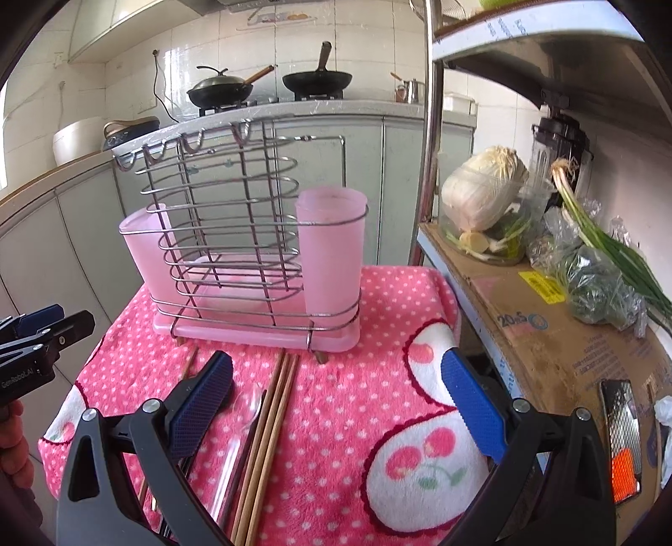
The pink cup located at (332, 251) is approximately 2.1 in in width.
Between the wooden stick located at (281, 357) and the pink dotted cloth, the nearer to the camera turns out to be the pink dotted cloth.
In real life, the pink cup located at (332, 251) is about 5.4 in long.
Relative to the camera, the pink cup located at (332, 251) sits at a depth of 8.2 in.
